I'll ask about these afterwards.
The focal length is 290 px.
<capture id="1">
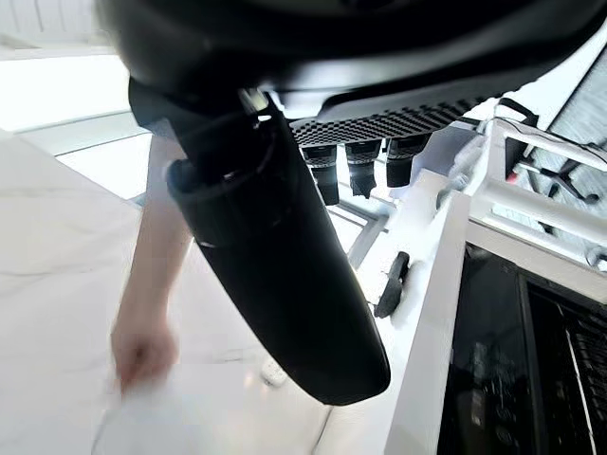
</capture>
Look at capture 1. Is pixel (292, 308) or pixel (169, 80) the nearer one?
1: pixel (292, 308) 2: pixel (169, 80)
2
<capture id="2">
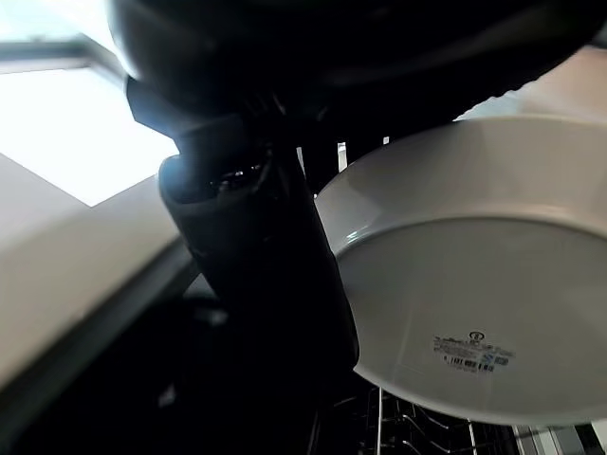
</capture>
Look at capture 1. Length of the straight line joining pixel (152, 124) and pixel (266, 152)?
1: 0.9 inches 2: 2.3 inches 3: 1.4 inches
1
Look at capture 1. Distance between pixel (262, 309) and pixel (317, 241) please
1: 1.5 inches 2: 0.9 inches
2
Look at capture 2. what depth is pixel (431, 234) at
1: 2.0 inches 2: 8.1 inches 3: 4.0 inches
3
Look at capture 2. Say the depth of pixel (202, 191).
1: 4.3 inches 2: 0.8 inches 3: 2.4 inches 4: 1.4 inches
3
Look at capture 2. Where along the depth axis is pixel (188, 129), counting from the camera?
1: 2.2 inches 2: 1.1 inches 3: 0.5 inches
1
